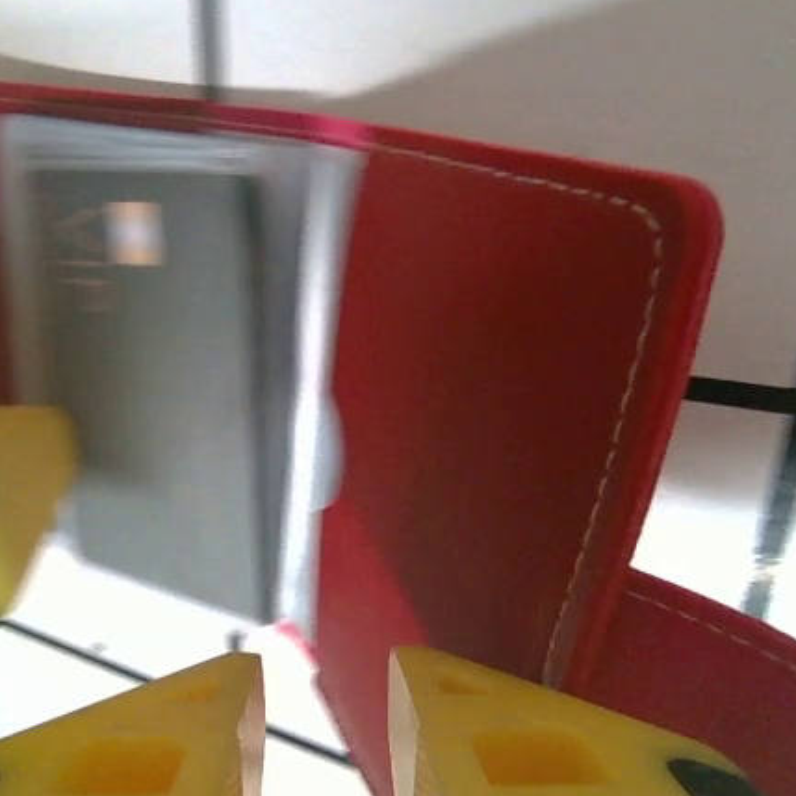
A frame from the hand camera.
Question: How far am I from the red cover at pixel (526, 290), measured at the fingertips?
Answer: 5.9 cm in a straight line.

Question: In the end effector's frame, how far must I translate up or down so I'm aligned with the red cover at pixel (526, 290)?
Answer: The gripper should go 4.3 cm up.

